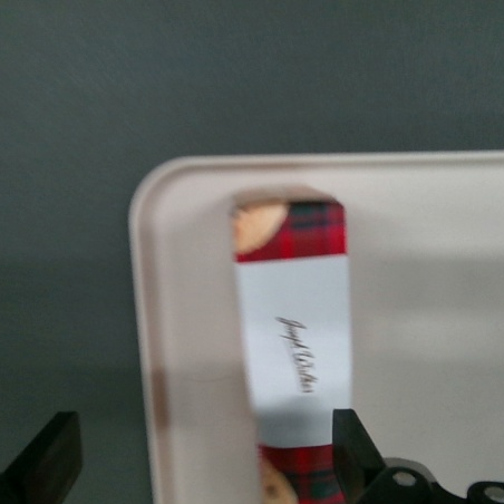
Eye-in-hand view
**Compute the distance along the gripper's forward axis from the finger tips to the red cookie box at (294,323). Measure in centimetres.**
1.0

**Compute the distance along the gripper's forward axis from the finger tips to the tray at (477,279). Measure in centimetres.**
7.0

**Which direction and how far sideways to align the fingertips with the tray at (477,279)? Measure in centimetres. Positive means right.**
14.0

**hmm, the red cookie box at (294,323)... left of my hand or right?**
right

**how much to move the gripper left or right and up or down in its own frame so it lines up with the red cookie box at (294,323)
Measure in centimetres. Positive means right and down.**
[3.6, -3.1]

